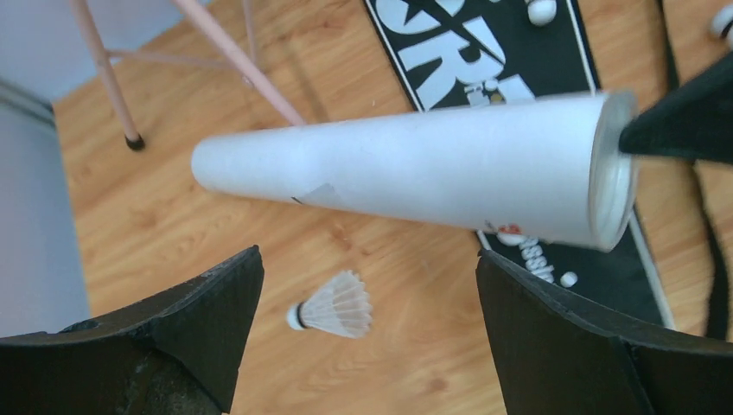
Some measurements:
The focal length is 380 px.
**Moving straight at a fixed speed, which of the shuttlecock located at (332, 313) or the white tube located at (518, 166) would take the camera more seconds to touch? Return JSON.**
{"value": "the shuttlecock"}

**In image terms, which way, right or left, should the gripper shift to go from the white tube over to the shuttlecock? Return JSON.**
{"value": "left"}

**If the image were rotated 180 degrees, which side of the white tube would the shuttlecock be on, right or left? Return JSON.**
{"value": "right"}

**If the items were numbered upward starting from the bottom of the picture, which of the white tube or the shuttlecock gets the larger number? Return JSON.**
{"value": "the white tube"}

**If the camera focused exactly on the shuttlecock, would the white tube be blurred because it lies behind the focus or in front of the focus? Return JSON.**
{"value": "in front of the focus"}

